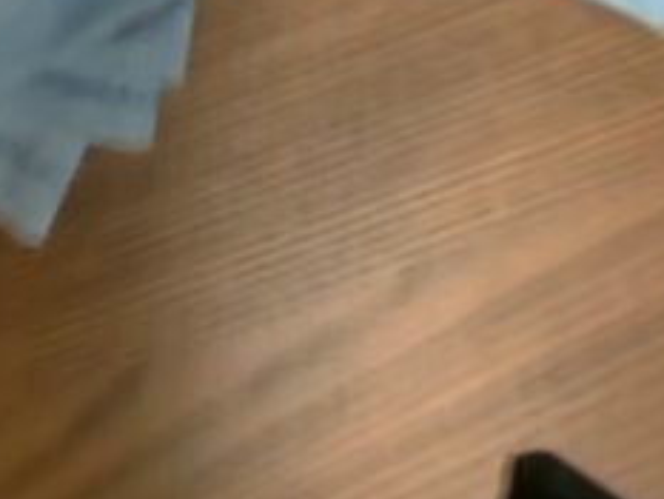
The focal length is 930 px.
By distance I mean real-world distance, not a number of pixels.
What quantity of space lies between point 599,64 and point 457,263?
0.05m

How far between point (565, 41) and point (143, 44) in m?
0.09

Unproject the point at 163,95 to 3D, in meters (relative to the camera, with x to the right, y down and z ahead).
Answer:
(-0.036, -0.032, 0.190)

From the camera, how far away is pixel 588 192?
21.6 centimetres

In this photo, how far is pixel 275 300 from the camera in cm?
21.7

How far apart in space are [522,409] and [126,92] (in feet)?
0.41

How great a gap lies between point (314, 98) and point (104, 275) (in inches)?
2.46

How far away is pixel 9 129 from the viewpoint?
188 millimetres

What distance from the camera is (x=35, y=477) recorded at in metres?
0.23

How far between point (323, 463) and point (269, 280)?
0.06 meters

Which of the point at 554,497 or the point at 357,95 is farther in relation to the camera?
the point at 357,95

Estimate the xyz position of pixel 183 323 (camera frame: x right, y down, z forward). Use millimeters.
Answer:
(-35, 17, 217)

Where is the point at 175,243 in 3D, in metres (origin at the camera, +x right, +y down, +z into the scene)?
(-0.036, -0.001, 0.207)

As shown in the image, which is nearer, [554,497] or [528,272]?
[554,497]

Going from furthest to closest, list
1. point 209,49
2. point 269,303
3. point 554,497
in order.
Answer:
point 269,303
point 209,49
point 554,497

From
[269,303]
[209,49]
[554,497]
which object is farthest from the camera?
[269,303]

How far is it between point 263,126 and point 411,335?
2.53 inches

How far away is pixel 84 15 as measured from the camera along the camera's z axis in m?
0.18

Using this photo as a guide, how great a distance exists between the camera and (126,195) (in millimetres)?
199

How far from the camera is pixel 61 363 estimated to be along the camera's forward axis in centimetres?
21.7

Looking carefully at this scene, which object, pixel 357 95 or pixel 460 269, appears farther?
pixel 460 269

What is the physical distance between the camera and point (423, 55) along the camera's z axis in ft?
0.64

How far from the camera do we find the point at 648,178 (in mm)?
216
